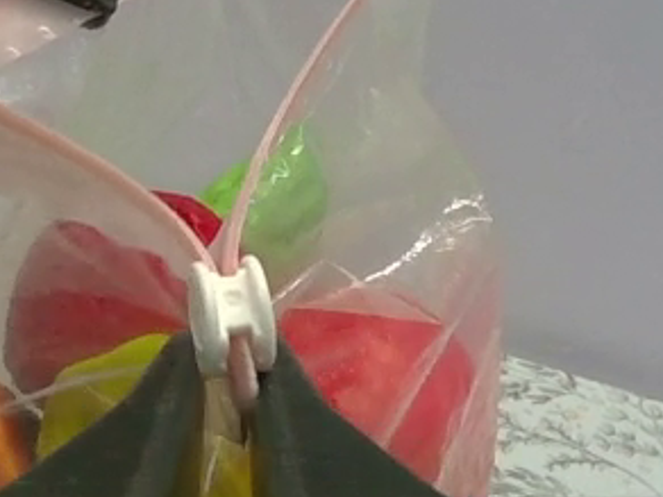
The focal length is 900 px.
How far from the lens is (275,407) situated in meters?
0.108

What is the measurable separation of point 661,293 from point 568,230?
74 millimetres

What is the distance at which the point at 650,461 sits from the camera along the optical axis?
0.565m

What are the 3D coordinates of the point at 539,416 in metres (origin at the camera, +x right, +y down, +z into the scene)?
(0.133, 0.109, 0.595)

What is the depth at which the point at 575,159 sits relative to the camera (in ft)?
2.037

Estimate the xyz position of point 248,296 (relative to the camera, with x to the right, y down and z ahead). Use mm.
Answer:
(-12, 7, 125)

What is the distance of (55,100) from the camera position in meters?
0.218

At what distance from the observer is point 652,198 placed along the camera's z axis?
24.09 inches

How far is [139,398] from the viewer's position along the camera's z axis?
0.109m

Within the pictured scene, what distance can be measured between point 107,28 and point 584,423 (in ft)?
1.495

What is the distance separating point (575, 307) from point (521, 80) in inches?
6.59

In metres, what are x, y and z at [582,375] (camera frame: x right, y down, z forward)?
(0.181, 0.093, 0.674)

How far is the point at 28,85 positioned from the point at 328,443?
14.5 centimetres

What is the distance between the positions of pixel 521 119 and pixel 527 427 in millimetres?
206

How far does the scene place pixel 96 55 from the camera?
0.228 m

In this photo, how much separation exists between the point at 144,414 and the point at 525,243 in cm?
57.7

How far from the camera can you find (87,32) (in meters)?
0.221

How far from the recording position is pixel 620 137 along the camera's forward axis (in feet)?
1.983
